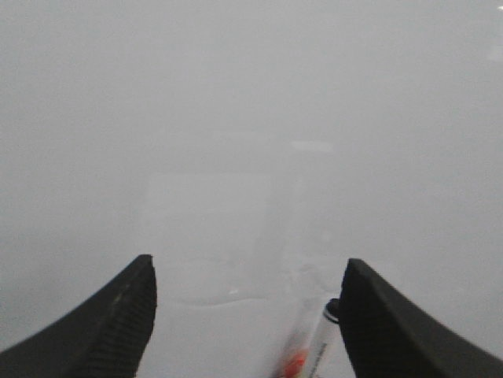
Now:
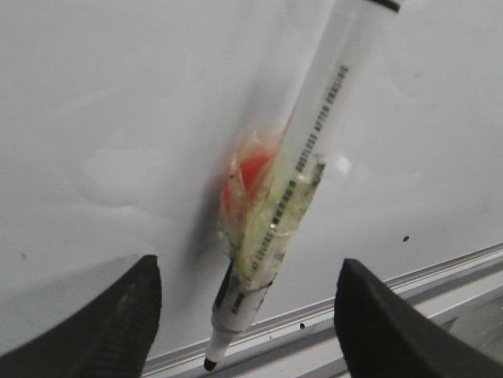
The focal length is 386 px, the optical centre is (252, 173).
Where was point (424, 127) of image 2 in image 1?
hidden
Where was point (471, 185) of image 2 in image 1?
hidden
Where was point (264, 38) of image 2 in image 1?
[297, 318]
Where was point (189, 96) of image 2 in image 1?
[264, 344]
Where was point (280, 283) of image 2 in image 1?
out of view
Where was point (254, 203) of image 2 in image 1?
out of view
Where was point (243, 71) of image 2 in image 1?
[288, 331]
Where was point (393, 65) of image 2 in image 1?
hidden
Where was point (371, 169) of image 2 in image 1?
hidden
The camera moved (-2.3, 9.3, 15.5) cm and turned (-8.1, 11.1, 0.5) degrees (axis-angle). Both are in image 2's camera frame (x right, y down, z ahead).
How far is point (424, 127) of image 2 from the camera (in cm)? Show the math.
Same point in image 1: hidden, so can't triangulate
Depth ≈ 16.7 cm
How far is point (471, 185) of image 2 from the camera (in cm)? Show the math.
Same point in image 1: hidden, so can't triangulate
Depth ≈ 22.0 cm
